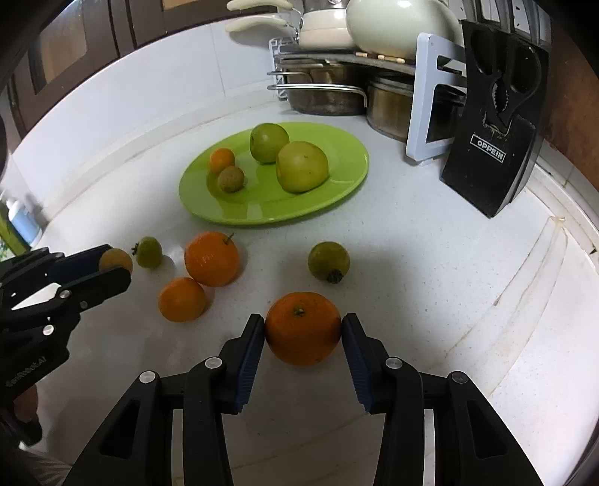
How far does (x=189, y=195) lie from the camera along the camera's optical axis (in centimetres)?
22.1

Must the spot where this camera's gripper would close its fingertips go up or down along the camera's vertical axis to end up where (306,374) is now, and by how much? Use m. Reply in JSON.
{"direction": "down", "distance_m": 0.034}

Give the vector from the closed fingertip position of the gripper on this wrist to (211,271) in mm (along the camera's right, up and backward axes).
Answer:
(-63, 27, -19)

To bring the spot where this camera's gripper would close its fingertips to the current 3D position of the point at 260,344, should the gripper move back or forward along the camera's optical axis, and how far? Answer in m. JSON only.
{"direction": "back", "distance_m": 0.023}

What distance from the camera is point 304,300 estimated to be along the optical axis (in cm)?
11.6

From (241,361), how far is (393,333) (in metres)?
0.10

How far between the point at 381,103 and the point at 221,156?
0.24 metres

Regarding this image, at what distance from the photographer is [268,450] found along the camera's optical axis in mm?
98

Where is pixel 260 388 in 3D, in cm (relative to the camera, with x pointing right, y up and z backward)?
(-2.6, -8.0, -12.3)

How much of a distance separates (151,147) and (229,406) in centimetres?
55.9

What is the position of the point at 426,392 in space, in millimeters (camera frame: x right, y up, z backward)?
(44, -49, -63)

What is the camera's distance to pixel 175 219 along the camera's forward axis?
0.744 feet

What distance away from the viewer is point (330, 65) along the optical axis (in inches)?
11.14

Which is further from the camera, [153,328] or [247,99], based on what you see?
[247,99]

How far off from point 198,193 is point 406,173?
0.24 meters

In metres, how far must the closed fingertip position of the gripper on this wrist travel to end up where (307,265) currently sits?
0.06

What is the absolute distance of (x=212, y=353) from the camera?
13.8 centimetres

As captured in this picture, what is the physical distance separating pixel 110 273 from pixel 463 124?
330 millimetres

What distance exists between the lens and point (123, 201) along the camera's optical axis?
276 millimetres

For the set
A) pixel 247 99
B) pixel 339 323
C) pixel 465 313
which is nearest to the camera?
pixel 339 323

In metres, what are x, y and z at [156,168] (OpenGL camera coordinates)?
(-0.257, 0.156, -0.324)

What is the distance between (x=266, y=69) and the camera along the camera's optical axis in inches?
16.13

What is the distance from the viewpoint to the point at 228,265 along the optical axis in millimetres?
152

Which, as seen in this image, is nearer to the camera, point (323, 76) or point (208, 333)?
point (208, 333)

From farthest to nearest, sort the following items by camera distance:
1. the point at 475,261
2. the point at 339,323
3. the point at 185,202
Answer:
1. the point at 185,202
2. the point at 475,261
3. the point at 339,323

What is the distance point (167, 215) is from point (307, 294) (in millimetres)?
209

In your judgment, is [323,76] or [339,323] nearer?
[339,323]
